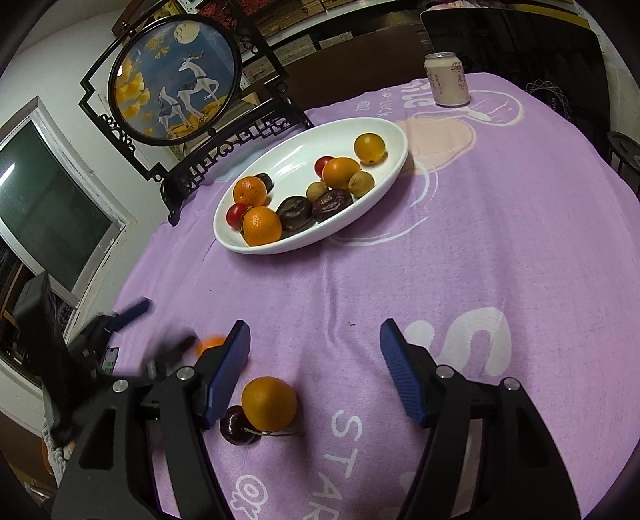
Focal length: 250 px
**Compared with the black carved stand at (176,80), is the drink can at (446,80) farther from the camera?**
no

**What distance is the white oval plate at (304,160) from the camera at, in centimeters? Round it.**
35 centimeters

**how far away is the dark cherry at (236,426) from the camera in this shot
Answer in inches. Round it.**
5 inches

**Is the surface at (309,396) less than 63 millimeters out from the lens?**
no

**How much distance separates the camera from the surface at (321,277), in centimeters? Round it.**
21 centimeters

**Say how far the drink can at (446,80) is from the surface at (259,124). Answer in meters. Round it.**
0.39 meters

